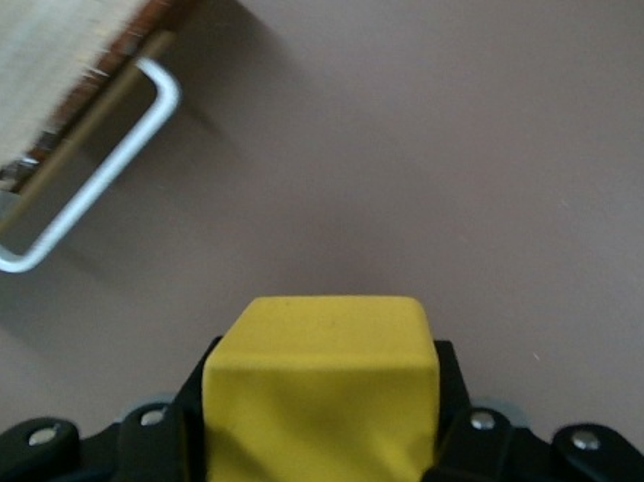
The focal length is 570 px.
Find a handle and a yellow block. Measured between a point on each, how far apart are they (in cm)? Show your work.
Handle: at (6, 261), depth ≈ 35.6 cm
Yellow block: at (319, 388), depth ≈ 11.5 cm
Difference across the image ≈ 22.4 cm
Depth difference = 35.6 - 11.5 = 24.1 cm
Total distance = √(difference across the image² + depth difference²) = √(22.4² + 24.1²) = 32.9 cm
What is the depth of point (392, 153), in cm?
49.2
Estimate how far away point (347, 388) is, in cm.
11.5
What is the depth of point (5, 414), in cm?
51.3
